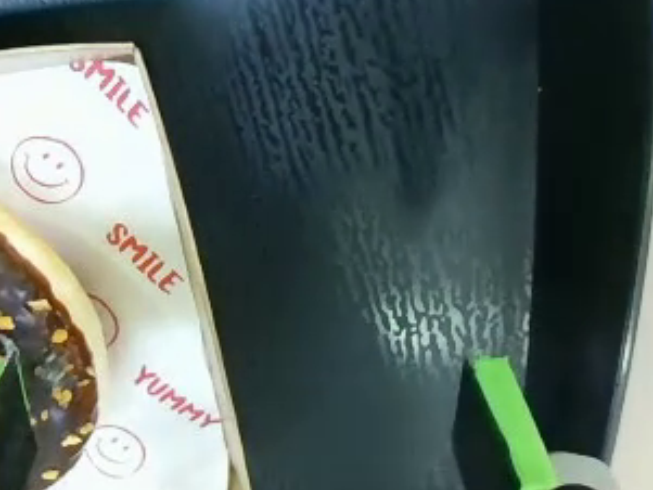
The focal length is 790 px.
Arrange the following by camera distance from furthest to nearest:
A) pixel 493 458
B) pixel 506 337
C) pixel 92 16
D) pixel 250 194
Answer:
pixel 506 337 > pixel 250 194 > pixel 92 16 > pixel 493 458

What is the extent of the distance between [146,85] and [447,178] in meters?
0.071

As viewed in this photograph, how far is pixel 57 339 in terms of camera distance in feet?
0.527

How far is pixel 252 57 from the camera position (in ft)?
0.538

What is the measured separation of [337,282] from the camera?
192 mm

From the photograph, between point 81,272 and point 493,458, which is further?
point 81,272

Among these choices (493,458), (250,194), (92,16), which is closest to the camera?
(493,458)

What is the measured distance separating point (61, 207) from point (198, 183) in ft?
0.105

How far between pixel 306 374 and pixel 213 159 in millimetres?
65

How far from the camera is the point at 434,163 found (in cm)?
17.7

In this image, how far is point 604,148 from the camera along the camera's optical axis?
159 mm

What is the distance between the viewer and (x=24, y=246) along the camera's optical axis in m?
0.158

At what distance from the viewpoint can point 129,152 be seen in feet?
0.519

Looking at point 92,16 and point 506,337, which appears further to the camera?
point 506,337

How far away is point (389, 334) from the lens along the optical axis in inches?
7.87

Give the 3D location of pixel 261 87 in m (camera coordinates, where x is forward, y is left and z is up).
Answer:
(0.167, 0.014, 0.034)

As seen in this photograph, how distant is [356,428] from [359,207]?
0.069 m

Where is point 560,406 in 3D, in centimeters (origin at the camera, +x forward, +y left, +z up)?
(19.9, -6.2, -4.3)

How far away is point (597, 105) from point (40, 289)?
122 millimetres

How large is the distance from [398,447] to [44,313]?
0.359 feet

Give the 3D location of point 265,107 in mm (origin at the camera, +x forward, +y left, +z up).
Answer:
(169, 13, 30)

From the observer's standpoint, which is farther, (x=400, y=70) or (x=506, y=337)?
(x=506, y=337)

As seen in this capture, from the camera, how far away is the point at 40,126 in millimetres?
154
